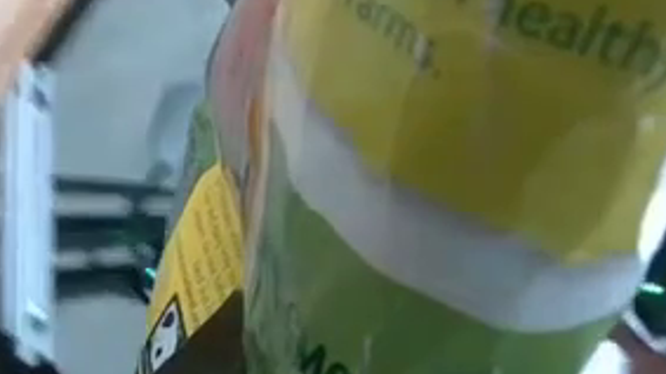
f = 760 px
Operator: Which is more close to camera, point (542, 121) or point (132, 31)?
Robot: point (542, 121)
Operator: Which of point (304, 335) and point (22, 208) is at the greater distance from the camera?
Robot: point (22, 208)
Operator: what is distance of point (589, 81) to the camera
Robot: 0.051 meters
